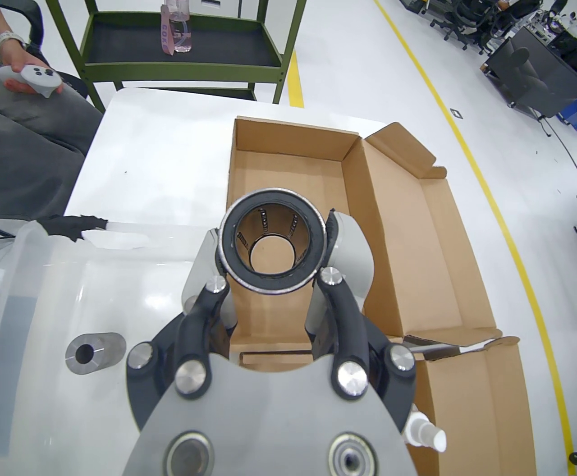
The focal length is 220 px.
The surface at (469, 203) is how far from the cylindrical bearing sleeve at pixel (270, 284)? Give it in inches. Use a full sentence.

A string stretched from the cylindrical bearing sleeve at pixel (270, 284) to the surface at (469, 203) would measure 70.5 in.

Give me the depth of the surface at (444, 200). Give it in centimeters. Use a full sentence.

In this image, the depth of the surface at (444, 200) is roughly 44.2 cm.

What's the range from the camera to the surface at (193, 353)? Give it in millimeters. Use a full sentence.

The z-distance from the camera to the surface at (193, 353) is 64 mm.

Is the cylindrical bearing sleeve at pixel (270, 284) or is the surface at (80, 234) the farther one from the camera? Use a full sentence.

Looking at the cylindrical bearing sleeve at pixel (270, 284) and the surface at (80, 234), the one further back is the surface at (80, 234).

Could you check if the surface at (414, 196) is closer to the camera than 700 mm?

yes

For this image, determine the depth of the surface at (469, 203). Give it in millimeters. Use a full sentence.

The surface at (469, 203) has a depth from the camera of 1355 mm.

